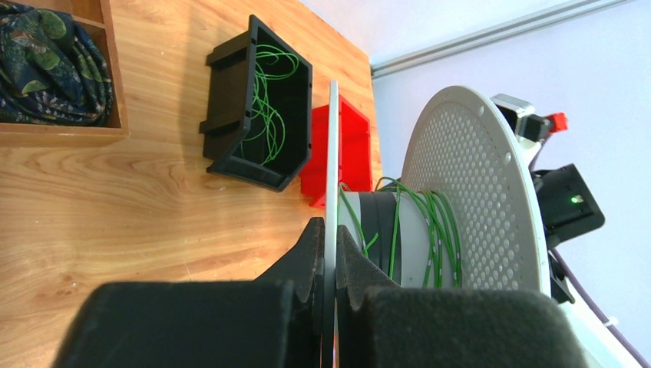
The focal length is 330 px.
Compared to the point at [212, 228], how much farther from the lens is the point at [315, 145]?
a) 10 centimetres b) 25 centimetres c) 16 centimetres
c) 16 centimetres
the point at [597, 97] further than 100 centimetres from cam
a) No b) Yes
a) No
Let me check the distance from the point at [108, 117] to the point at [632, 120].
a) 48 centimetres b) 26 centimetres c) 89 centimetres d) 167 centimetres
c) 89 centimetres
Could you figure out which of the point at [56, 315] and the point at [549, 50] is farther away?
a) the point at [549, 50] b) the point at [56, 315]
a) the point at [549, 50]
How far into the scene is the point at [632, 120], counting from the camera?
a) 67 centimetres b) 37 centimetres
a) 67 centimetres
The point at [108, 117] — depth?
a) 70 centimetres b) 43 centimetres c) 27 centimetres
c) 27 centimetres
